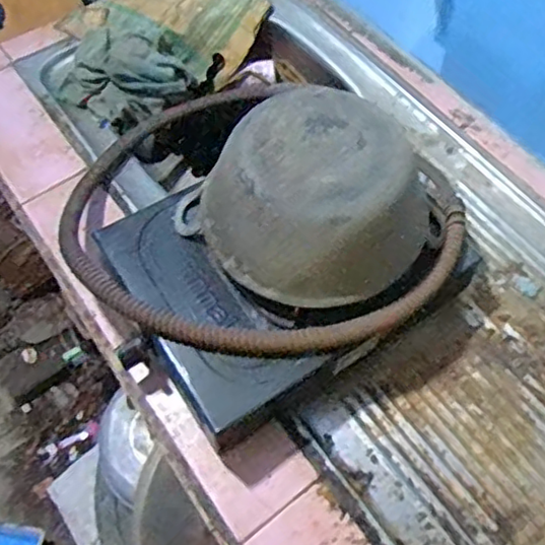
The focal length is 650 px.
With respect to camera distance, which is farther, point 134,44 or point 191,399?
point 134,44

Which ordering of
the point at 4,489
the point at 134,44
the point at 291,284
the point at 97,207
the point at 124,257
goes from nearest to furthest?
the point at 291,284
the point at 124,257
the point at 97,207
the point at 134,44
the point at 4,489

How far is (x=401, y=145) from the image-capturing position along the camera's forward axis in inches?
24.44

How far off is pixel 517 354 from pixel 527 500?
160mm

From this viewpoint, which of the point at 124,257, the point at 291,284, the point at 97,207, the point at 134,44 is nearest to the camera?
the point at 291,284

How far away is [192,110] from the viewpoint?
1.017 meters

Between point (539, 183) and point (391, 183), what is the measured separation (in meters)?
0.368

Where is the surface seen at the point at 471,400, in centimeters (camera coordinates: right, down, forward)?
(22.5, 14.3, 74.4)

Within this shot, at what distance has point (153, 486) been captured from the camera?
0.983m

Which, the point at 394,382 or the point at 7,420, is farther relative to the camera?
the point at 7,420

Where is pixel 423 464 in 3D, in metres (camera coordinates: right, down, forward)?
(0.161, 0.201, 0.708)

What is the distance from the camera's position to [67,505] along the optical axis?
1.521 metres

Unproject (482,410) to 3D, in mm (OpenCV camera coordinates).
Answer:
(236, 153, 737)

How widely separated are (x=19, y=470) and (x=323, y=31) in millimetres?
1172

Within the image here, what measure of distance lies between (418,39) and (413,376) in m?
0.512

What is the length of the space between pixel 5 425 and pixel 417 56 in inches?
48.85

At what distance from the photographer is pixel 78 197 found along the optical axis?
2.686 feet

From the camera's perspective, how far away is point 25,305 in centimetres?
162.1

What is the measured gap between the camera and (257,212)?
0.607 m

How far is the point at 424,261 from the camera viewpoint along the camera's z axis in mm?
683

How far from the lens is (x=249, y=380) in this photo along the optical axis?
66.0 centimetres

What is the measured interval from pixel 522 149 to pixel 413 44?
0.233m

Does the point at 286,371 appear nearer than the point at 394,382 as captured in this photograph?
Yes
